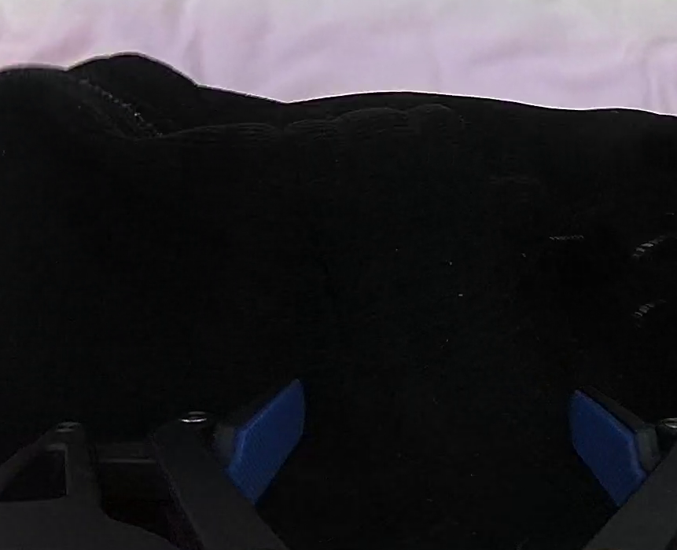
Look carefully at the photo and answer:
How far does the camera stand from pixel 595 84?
30.0 cm

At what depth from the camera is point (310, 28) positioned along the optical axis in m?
0.308

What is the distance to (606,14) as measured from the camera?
1.139ft

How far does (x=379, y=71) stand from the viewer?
0.291 m

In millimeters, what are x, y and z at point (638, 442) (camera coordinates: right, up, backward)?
(53, -31, -94)

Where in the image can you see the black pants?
(354, 243)

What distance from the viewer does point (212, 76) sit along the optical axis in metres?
0.277

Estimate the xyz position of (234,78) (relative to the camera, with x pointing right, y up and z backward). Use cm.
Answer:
(-5.4, 9.6, -27.9)

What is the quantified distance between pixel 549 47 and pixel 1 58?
326 mm

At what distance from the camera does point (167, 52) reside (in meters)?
0.285

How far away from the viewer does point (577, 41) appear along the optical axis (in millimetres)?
324

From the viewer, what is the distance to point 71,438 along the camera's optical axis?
9.4 centimetres
